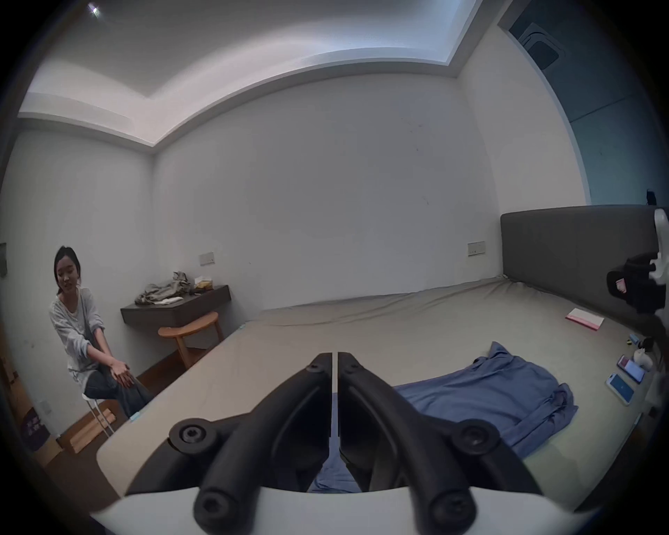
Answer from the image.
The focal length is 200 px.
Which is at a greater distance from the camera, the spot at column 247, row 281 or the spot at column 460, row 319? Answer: Looks like the spot at column 247, row 281.
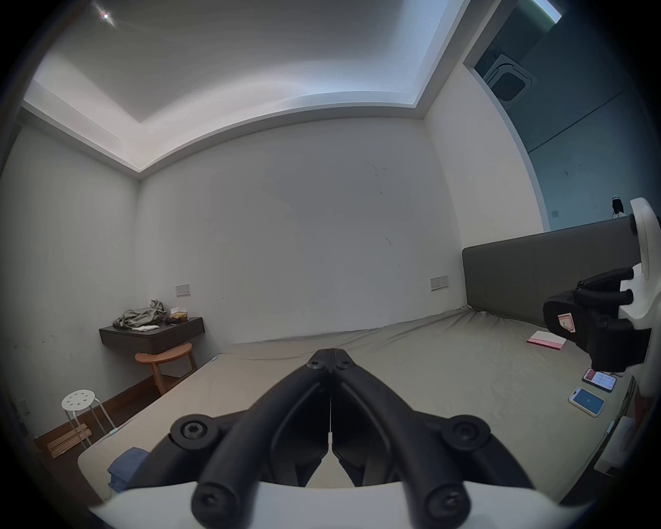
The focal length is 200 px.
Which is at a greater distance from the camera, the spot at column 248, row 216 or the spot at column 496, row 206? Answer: Looks like the spot at column 248, row 216.
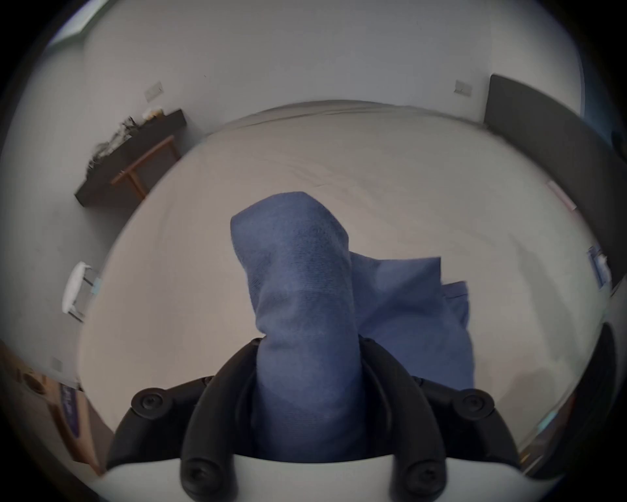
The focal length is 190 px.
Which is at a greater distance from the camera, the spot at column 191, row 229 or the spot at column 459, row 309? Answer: Looks like the spot at column 191, row 229.
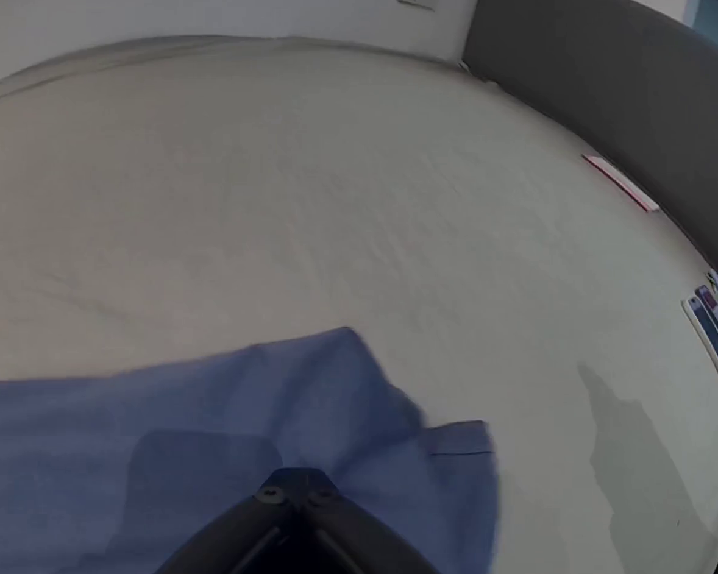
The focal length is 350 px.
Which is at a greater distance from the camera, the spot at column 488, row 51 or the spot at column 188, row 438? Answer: Looks like the spot at column 488, row 51.
